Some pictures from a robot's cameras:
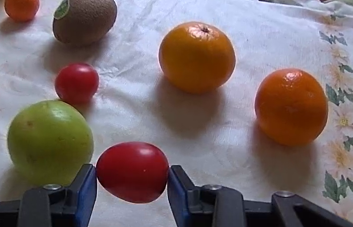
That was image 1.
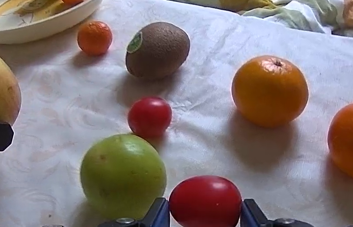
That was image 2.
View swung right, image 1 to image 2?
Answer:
no
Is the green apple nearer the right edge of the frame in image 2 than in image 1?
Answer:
yes
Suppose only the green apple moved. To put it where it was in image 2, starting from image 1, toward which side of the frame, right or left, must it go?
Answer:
right
